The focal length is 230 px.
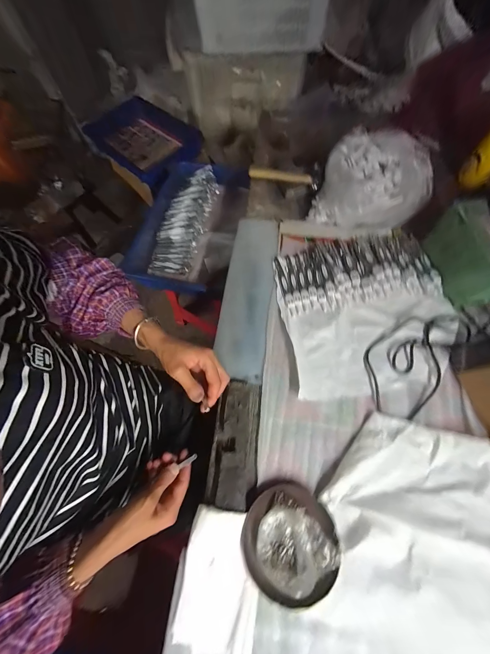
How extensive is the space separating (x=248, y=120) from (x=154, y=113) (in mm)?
394

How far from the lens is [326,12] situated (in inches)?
28.47

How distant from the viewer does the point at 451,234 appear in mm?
407

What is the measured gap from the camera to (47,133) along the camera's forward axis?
128.4 cm

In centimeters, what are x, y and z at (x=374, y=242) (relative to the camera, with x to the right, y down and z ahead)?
(26.0, -17.0, 47.1)

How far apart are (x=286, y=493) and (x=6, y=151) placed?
6.698 feet

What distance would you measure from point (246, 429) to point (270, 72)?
1.210m

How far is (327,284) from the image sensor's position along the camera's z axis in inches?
16.58

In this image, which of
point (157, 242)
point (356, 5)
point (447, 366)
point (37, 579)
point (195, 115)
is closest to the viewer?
point (37, 579)

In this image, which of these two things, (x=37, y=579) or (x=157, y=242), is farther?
(x=157, y=242)

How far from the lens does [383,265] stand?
0.424m

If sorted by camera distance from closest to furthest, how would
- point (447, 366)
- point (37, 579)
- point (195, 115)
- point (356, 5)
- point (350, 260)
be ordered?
1. point (37, 579)
2. point (447, 366)
3. point (350, 260)
4. point (356, 5)
5. point (195, 115)

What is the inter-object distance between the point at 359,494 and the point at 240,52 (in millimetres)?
1273

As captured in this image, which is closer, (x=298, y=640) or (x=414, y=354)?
(x=298, y=640)

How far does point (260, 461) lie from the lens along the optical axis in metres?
0.335

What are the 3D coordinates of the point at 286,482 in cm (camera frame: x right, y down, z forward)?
(5.7, 21.3, 32.2)

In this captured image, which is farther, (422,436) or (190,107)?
(190,107)

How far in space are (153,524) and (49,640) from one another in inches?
5.56

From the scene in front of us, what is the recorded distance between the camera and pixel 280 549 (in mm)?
291

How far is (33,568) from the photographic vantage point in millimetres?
274

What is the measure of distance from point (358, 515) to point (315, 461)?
0.077 m

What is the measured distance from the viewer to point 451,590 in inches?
10.85

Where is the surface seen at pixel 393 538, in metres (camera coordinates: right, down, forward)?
(0.187, 0.267, 0.296)
